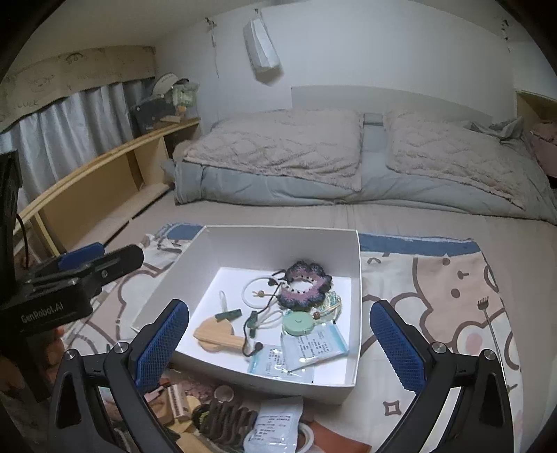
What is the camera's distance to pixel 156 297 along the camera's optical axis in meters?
0.30

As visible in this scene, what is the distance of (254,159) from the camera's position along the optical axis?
0.74 meters

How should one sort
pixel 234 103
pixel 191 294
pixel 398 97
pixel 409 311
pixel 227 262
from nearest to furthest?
pixel 409 311 → pixel 191 294 → pixel 227 262 → pixel 398 97 → pixel 234 103

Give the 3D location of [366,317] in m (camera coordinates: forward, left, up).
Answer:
(0.338, -0.151, -0.135)

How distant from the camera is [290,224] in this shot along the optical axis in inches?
25.24

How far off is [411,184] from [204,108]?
114.0cm

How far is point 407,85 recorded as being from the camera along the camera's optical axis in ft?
2.32

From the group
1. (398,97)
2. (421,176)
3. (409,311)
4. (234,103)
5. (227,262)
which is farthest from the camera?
(234,103)

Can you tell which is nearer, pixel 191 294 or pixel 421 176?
pixel 191 294

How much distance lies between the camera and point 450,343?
9.86 inches

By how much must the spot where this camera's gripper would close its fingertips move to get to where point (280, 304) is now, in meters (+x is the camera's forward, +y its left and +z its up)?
(0.260, 0.001, -0.083)

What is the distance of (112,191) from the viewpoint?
2.725 ft

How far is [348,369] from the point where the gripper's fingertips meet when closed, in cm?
20.4

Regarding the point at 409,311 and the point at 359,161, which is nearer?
the point at 409,311

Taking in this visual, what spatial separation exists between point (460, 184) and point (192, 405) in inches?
37.10

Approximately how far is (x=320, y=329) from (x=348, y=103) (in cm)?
99.3

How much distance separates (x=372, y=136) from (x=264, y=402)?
969 millimetres

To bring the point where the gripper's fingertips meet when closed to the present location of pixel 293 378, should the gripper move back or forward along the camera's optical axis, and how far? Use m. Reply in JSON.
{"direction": "forward", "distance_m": 0.135}

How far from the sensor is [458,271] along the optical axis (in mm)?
356

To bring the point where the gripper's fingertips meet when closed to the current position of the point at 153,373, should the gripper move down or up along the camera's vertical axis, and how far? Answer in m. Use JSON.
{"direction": "down", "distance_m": 0.018}

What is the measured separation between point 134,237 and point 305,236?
62.0 centimetres

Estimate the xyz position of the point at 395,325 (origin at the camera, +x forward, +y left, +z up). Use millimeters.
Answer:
(80, -51, -38)

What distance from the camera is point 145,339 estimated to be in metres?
0.07

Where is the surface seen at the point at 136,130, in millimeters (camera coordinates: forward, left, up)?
(933, 843, 639)

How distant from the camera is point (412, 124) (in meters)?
0.65

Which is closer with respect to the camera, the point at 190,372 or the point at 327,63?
the point at 190,372

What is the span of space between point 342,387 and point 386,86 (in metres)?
1.15
